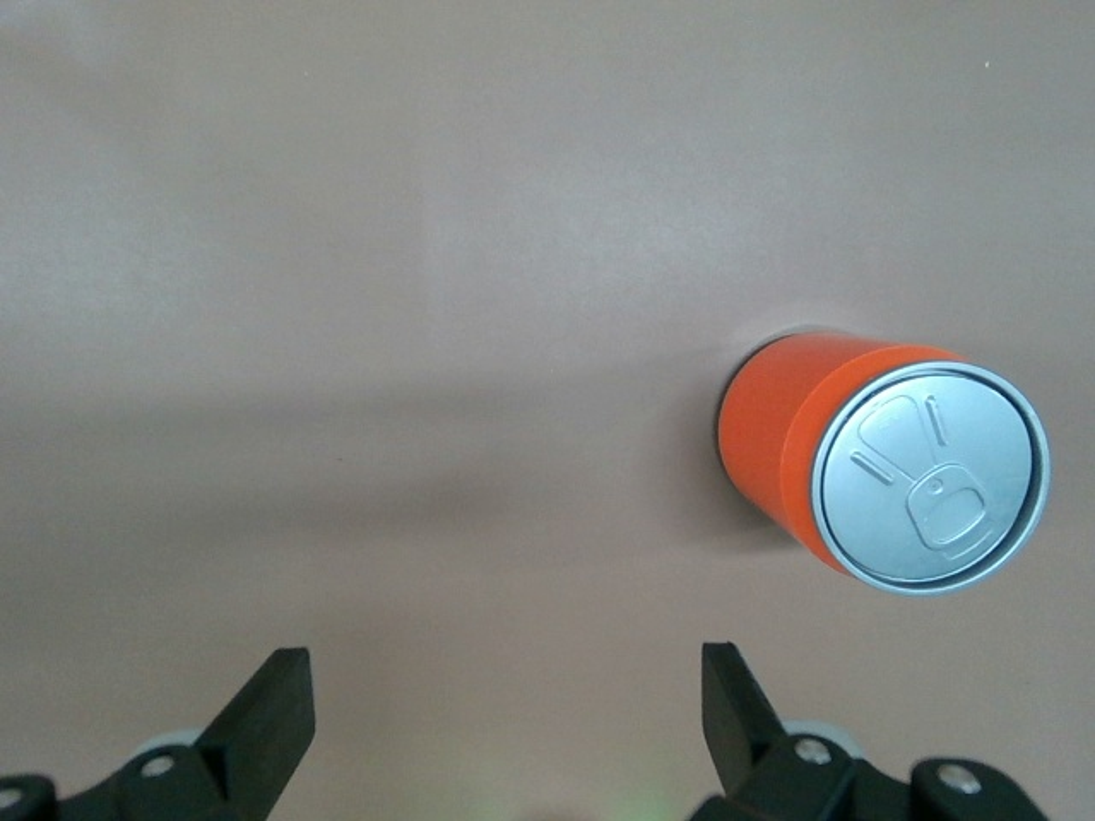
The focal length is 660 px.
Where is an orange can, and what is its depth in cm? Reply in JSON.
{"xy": [899, 457], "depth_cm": 44.0}
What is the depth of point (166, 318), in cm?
61.0
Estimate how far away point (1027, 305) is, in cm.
62.8
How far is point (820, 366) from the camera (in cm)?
49.4
